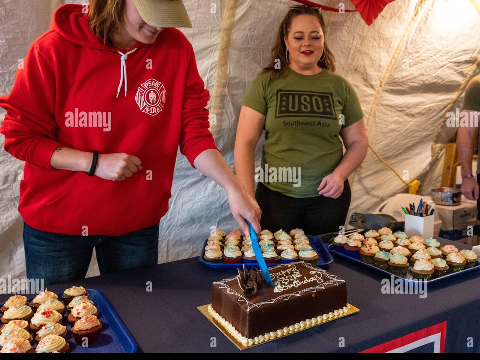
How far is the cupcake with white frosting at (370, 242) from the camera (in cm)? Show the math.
Edge pixels: (362, 241), (377, 242)
Real size ≈ 6.4 cm
Apparent size = √((377 − 362)² + (242 − 241)²) = 15 px
Focal length ≈ 430 px
Distance = focal length × real size / apparent size = 430 × 6.4 / 15 = 183.5 cm
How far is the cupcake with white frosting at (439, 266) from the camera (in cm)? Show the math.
Edge pixels: (437, 257), (442, 276)
Real size ≈ 7.1 cm
Apparent size = √((442 − 437)² + (276 − 257)²) = 20 px
Distance = focal length × real size / apparent size = 430 × 7.1 / 20 = 152.7 cm
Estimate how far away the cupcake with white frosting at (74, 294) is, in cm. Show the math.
Edge pixels: (62, 298), (85, 288)
Real size ≈ 7.5 cm
Apparent size = √((85 − 62)² + (298 − 288)²) = 25 px
Distance = focal length × real size / apparent size = 430 × 7.5 / 25 = 129.0 cm
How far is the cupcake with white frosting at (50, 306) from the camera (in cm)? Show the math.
Edge pixels: (37, 308), (64, 310)
Real size ≈ 8.0 cm
Apparent size = √((64 − 37)² + (310 − 308)²) = 27 px
Distance = focal length × real size / apparent size = 430 × 8.0 / 27 = 127.4 cm
